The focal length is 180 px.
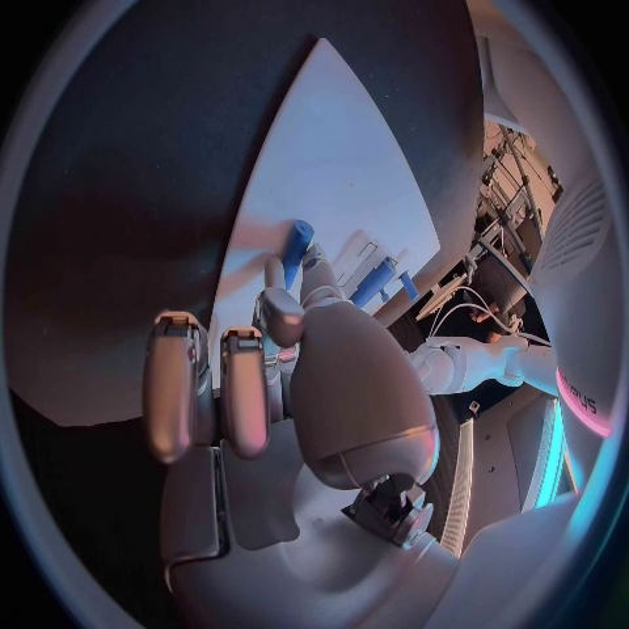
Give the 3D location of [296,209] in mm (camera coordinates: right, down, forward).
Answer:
(-8, -54, 106)

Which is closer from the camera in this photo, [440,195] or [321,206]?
[321,206]

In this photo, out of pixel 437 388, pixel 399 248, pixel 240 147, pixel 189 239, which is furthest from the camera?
pixel 437 388

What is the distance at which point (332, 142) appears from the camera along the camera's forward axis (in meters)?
0.081

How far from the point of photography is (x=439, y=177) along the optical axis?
141mm

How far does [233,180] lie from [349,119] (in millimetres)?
69

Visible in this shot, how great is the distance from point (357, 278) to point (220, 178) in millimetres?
156

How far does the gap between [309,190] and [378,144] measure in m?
0.054

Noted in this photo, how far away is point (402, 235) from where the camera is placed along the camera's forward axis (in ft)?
0.634

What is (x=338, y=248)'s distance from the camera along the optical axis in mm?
158

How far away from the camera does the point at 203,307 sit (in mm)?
135

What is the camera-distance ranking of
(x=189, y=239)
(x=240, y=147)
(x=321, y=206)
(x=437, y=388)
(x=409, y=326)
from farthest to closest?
(x=409, y=326), (x=437, y=388), (x=321, y=206), (x=189, y=239), (x=240, y=147)

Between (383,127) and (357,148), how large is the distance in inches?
0.90

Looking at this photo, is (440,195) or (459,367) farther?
(459,367)

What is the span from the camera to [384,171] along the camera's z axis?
11.0 centimetres

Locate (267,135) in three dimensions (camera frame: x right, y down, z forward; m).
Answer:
(-0.020, -0.069, 0.067)

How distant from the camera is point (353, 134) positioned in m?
0.081

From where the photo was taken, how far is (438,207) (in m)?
0.186

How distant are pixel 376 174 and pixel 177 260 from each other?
0.486ft

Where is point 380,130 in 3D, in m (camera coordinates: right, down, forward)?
(0.045, -0.094, 0.083)

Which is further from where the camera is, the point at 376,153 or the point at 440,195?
the point at 440,195

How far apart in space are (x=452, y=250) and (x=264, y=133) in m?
0.538

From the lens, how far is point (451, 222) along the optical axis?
24.3cm
